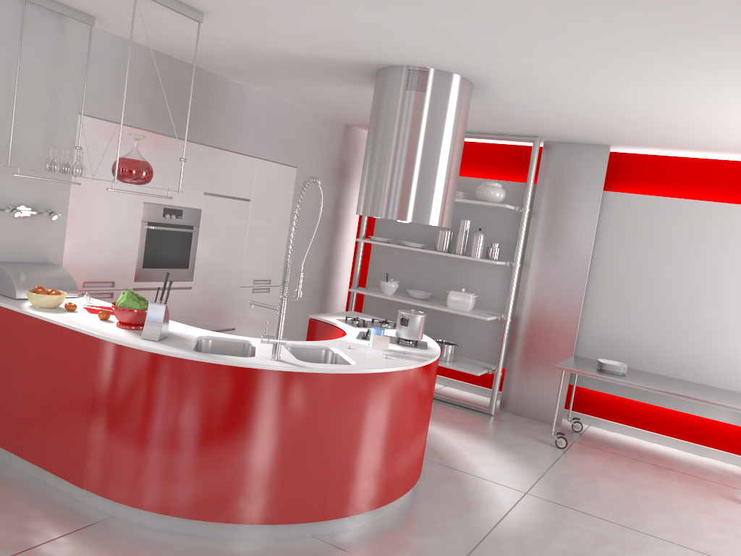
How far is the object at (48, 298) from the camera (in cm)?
360.5
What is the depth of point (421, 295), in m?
6.418
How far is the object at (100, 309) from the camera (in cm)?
372.8
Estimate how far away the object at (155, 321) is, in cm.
323.2
